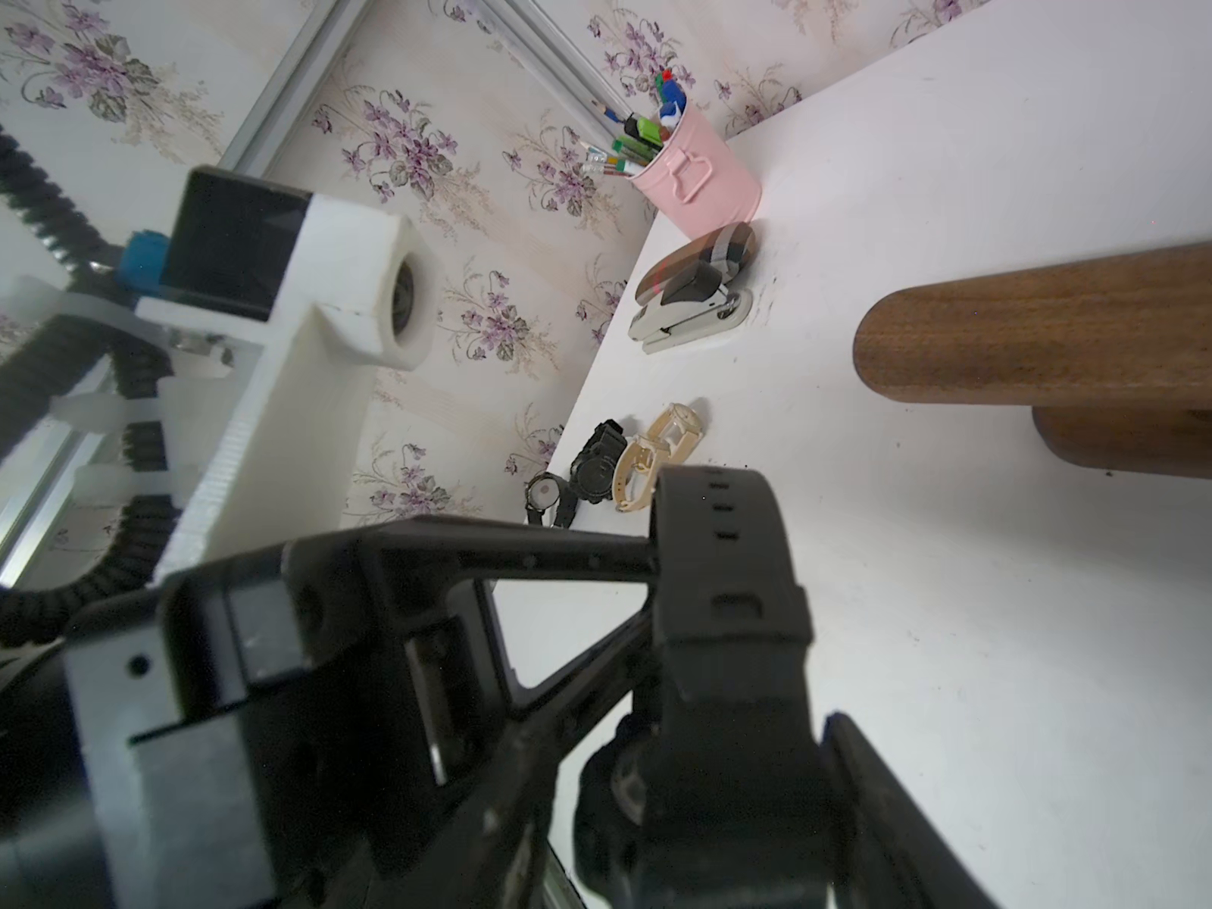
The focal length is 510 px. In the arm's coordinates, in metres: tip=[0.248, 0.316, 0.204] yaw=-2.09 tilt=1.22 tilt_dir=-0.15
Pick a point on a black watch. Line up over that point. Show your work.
Black watch: at (721, 551)
Going straight down, the gripper lands at: (1019, 796)
Error right in the image ≈ 0.021 m, after correcting for the viewing angle (in raw pixels, the point is left of the landing spot)
Error up in the image ≈ 0.026 m
Image right, in the arm's axes = (cos(yaw), sin(yaw)) = (cos(-2.09), sin(-2.09)) = (-0.496, -0.868)
Image up, in the arm's axes = (-sin(yaw), cos(yaw)) = (0.868, -0.496)
Move = error right × image right + error up × image up = 0.021 × (-0.496, -0.868) + 0.026 × (0.868, -0.496) = (0.012, -0.031) m
New position = tip + move = (0.248, 0.316) + (0.012, -0.031) = (0.260, 0.285) m
Distance to move = √(0.012² + (-0.031)²) = 0.033 m
Lined up already (within 0.02 m)? 0.033 ≥ 0.02, so no
